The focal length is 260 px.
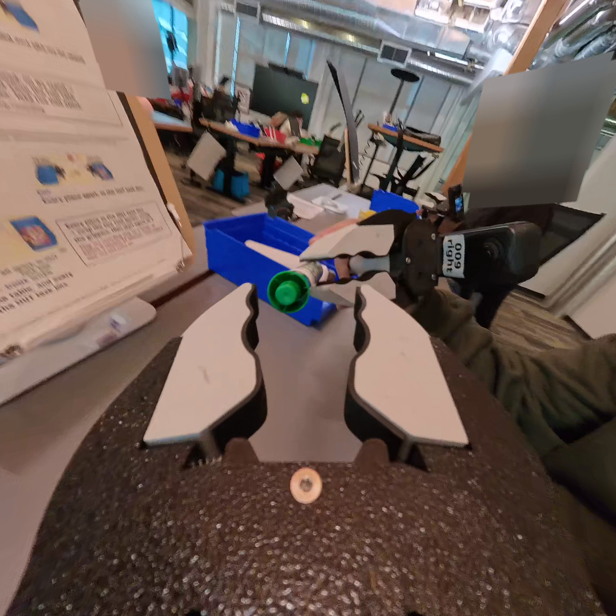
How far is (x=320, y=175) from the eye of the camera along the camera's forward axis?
14.275 feet

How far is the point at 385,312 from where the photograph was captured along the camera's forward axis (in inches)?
4.05

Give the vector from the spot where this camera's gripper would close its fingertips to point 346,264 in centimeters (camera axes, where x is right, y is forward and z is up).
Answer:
(4.4, 14.6, 3.8)

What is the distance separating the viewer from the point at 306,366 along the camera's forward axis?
16.45 inches

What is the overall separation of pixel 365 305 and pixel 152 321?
15.78 inches

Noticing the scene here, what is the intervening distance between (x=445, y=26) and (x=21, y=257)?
20.423ft

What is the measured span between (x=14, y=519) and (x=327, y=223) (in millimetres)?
1049

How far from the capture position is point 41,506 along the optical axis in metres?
0.213

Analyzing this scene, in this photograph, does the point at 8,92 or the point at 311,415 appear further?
the point at 311,415

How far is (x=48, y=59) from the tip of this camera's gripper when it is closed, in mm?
349

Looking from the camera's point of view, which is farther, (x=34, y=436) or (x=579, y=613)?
(x=34, y=436)

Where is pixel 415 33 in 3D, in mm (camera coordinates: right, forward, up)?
(1852, 4434, 4709)

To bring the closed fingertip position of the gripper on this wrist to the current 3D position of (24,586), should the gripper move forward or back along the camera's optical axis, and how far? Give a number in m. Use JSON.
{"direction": "back", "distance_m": 0.102}

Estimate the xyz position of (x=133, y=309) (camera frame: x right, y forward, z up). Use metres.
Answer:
(-0.276, 0.408, -0.003)

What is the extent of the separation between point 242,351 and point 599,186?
4.575 metres

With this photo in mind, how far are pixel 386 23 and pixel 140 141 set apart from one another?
6.432 m

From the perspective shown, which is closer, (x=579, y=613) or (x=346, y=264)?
(x=579, y=613)

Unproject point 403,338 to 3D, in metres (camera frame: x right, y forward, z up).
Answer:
(0.033, 0.090, -0.011)

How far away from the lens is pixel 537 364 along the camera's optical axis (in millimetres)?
359

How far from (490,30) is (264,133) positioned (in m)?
3.636

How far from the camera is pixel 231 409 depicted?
2.62 inches

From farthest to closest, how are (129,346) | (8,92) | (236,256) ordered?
1. (236,256)
2. (129,346)
3. (8,92)

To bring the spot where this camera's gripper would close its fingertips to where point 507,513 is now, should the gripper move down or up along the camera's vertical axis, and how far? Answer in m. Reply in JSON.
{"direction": "down", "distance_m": 0.049}

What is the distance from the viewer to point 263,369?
0.389 meters

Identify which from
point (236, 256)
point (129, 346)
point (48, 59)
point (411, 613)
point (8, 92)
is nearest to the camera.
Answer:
point (411, 613)

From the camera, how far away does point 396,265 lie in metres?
0.249

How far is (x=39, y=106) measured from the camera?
0.236m
